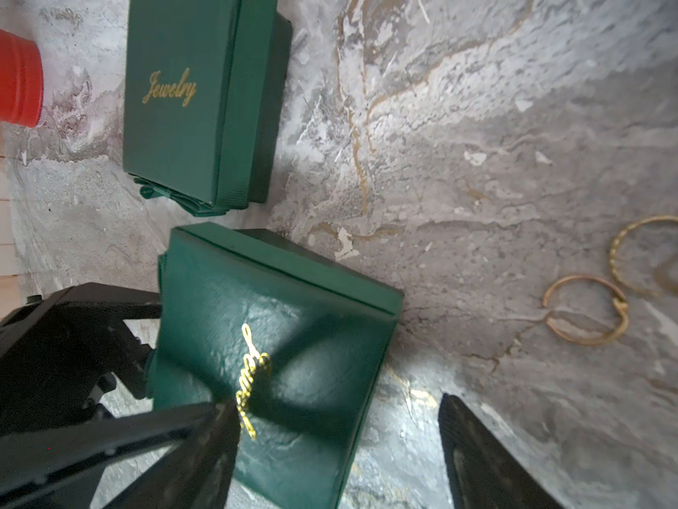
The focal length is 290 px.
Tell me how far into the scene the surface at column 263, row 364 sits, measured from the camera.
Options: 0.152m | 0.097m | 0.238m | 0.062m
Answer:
0.097m
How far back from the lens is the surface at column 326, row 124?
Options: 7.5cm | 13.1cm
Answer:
13.1cm
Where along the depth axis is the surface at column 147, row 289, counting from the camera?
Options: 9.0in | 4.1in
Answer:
9.0in
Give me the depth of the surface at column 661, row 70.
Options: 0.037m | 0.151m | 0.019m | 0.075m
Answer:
0.075m
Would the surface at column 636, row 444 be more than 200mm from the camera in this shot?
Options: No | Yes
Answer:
No
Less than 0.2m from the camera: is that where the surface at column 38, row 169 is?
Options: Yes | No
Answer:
No
